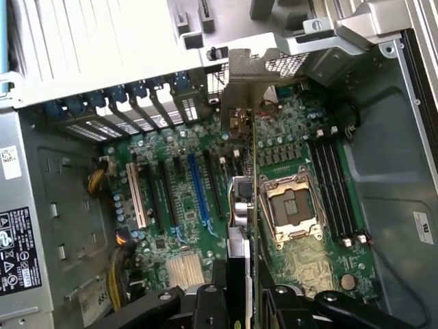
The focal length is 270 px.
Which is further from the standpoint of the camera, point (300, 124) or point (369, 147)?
point (300, 124)

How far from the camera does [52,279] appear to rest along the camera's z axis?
0.216m

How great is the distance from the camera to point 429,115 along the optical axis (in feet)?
0.728

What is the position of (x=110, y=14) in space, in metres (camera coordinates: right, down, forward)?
(-0.166, -0.236, 0.411)

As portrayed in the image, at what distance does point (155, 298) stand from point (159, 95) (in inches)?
8.34

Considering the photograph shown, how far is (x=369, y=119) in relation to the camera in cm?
30.4

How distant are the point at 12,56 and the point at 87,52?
11.1 centimetres

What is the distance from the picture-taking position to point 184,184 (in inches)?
14.42

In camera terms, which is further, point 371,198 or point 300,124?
point 300,124

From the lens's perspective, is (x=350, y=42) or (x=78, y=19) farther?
(x=78, y=19)

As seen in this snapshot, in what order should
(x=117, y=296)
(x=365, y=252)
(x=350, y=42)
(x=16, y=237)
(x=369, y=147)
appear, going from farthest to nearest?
1. (x=365, y=252)
2. (x=369, y=147)
3. (x=117, y=296)
4. (x=350, y=42)
5. (x=16, y=237)

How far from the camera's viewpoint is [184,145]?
0.371 meters

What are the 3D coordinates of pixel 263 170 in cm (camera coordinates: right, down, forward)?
(6.1, 0.4, 36.9)

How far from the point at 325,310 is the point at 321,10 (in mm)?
446

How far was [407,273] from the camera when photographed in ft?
0.966

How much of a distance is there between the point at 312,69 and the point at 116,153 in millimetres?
272

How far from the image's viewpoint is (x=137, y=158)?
0.367 m

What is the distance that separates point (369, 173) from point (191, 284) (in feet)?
0.869

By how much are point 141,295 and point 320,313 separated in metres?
0.311

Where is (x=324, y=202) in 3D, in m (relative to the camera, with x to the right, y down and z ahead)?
(0.143, 0.047, 0.363)

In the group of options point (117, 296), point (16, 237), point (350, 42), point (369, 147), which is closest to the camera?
point (16, 237)

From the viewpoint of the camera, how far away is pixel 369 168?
32.5cm

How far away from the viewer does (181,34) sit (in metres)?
0.354
